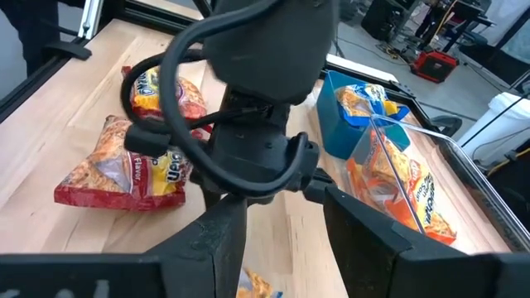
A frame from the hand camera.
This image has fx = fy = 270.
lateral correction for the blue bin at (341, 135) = right
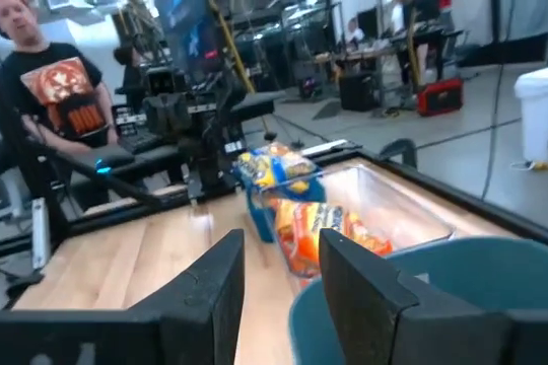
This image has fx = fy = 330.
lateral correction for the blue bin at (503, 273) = right
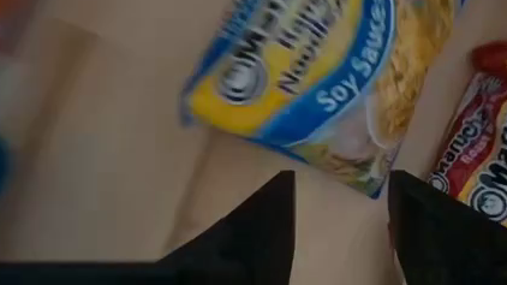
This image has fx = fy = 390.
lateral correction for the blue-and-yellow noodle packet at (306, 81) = left
